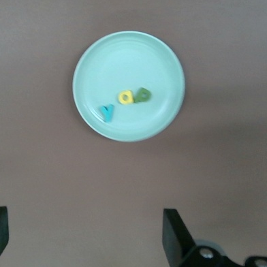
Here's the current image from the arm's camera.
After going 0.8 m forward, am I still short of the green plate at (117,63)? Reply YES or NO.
NO
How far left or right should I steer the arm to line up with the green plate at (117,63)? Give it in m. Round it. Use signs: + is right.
+0.04
